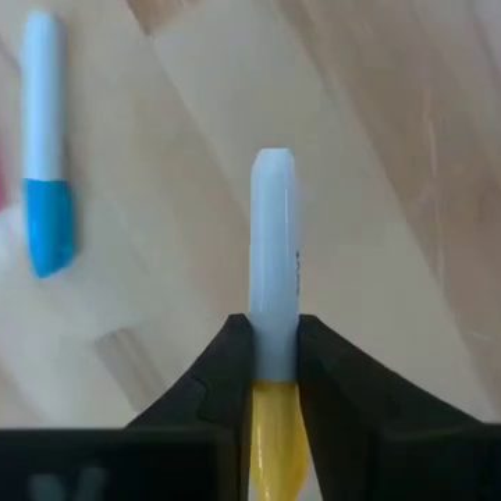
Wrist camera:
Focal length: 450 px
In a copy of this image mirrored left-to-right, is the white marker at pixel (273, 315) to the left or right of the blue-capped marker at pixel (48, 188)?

left

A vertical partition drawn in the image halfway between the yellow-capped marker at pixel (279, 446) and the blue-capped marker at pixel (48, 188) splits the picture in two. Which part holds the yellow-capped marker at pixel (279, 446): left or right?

right

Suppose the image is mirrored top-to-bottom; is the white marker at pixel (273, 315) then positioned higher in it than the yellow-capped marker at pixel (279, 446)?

no

